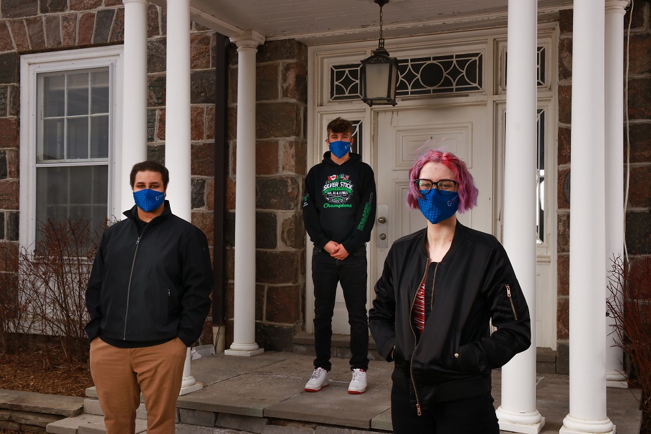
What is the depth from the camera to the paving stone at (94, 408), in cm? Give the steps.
Edges: (83, 411), (103, 411)
Actual size across the line of sight ~ 14.2 cm
Apparent size = 103 - 83 = 20 px
Focal length ~ 740 px
Depth = focal length * actual size / apparent size = 740 * 14.2 / 20 = 525.4 cm
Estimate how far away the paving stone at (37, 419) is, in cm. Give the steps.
Edges: (10, 411), (64, 417)
Actual size across the line of sight ~ 40.7 cm
Apparent size = sqrt((64 - 10)**2 + (417 - 411)**2) = 54 px
Depth = focal length * actual size / apparent size = 740 * 40.7 / 54 = 557.7 cm
